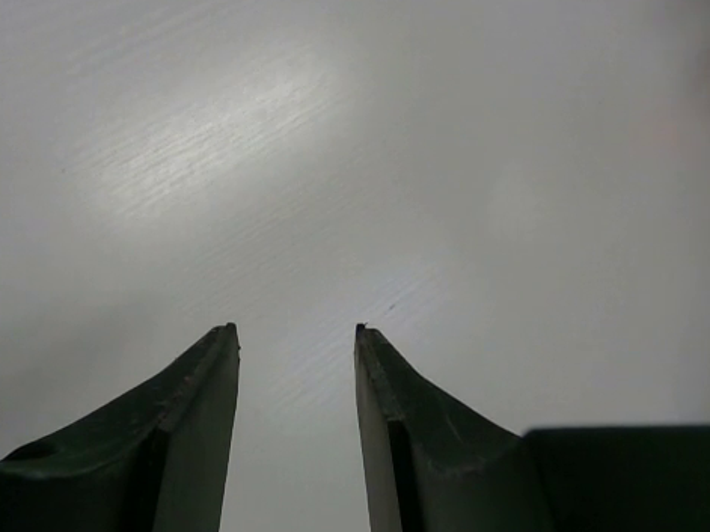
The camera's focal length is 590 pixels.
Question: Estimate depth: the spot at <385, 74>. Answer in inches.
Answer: Looks like 12.9 inches.

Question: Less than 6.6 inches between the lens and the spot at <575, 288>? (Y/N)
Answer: N

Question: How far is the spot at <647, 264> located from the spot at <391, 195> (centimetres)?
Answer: 23.7 centimetres or so.

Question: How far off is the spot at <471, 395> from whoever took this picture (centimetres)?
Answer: Roughly 37.6 centimetres from the viewpoint.

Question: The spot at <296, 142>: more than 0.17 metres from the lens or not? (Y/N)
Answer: Y

